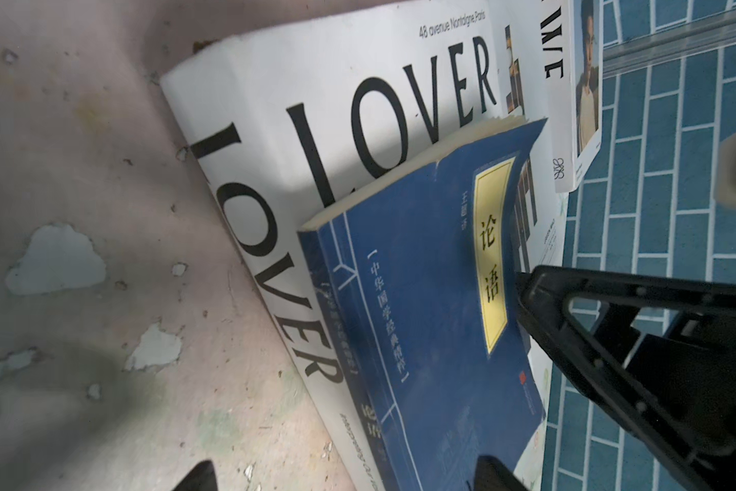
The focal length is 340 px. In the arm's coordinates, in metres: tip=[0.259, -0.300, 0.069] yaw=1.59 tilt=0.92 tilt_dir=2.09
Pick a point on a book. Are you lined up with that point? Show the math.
Book: at (407, 248)
Where the gripper would land if it went straight down: (228, 409)
Error right in the picture ≈ 0.031 m
Error up in the picture ≈ 0.056 m
Picture right, in the arm's axes = (cos(yaw), sin(yaw)) = (cos(1.59), sin(1.59)) = (-0.019, 1.000)
Picture up, in the arm's axes = (-sin(yaw), cos(yaw)) = (-1.000, -0.019)
Move = error right * picture right + error up * picture up = 0.031 * (-0.019, 1.000) + 0.056 * (-1.000, -0.019) = (-0.057, 0.030) m
Target = tip + move = (0.259, -0.300) + (-0.057, 0.030) = (0.202, -0.270) m
Length of the move = sqrt((-0.057)^2 + 0.030^2) = 0.064 m
Lined up (within 0.02 m)? 0.064 >= 0.02, so no
